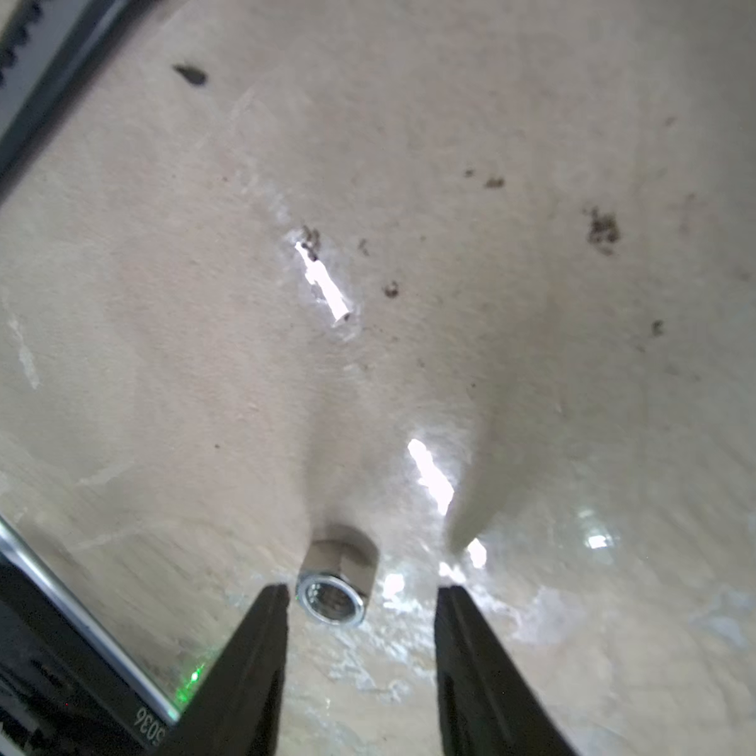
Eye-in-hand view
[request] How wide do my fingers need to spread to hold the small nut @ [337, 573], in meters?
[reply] 0.018 m, roughly.
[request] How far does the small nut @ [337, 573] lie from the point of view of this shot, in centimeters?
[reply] It's 10.0 cm away.
